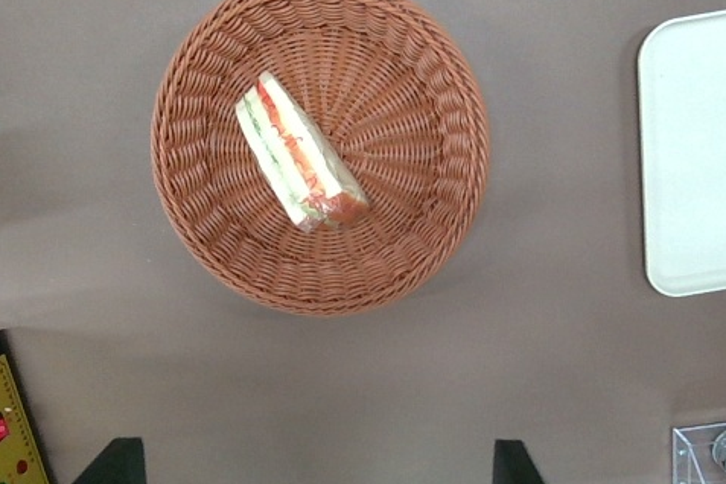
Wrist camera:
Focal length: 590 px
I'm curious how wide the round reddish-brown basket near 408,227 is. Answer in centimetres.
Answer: 28.8
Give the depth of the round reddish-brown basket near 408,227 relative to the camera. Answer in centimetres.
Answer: 56.8
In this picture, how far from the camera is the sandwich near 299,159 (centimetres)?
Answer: 46.5
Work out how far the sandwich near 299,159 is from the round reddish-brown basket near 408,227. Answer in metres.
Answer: 0.147
